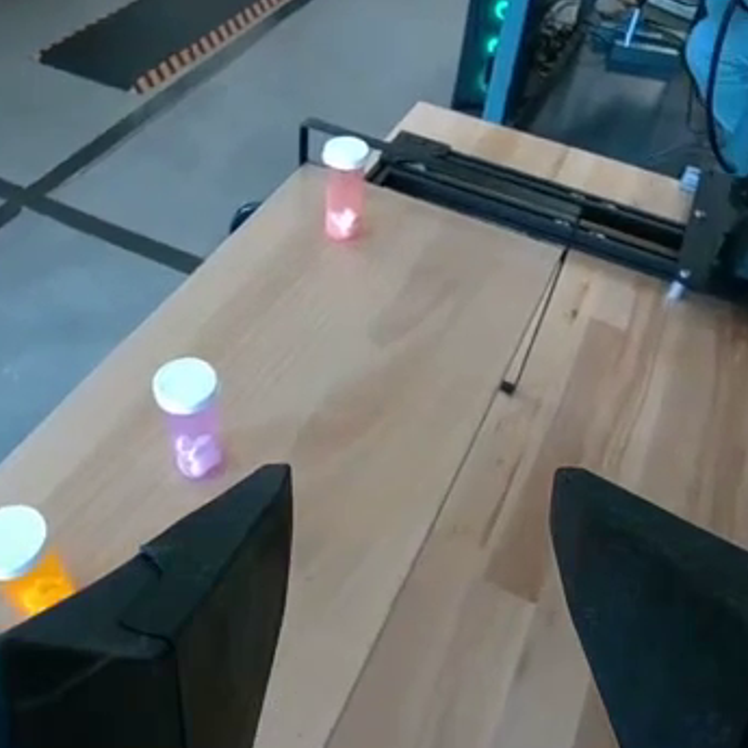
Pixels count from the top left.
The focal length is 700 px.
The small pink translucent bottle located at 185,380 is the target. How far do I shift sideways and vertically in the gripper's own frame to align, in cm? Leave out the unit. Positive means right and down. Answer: (-9.0, 4.7)
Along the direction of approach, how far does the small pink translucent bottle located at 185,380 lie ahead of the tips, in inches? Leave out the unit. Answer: 7.3
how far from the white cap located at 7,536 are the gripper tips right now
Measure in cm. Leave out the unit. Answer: 19.8
